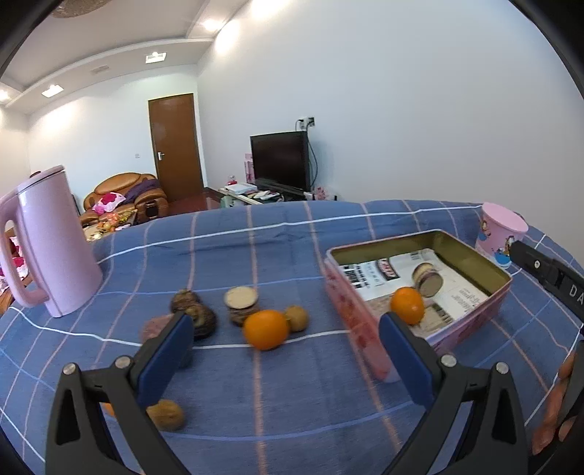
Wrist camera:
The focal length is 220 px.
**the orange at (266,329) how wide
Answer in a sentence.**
A grasp on the orange at (266,329) requires a jaw opening of about 4 cm.

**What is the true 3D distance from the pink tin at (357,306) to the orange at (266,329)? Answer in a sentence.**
The straight-line distance between the pink tin at (357,306) and the orange at (266,329) is 8 cm.

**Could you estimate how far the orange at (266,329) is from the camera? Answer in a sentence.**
The depth of the orange at (266,329) is 18 cm.

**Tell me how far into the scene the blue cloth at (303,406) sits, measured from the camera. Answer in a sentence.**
The z-distance from the camera to the blue cloth at (303,406) is 14 cm.

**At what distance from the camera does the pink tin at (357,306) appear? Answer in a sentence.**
Relative to the camera, the pink tin at (357,306) sits at a depth of 18 cm.

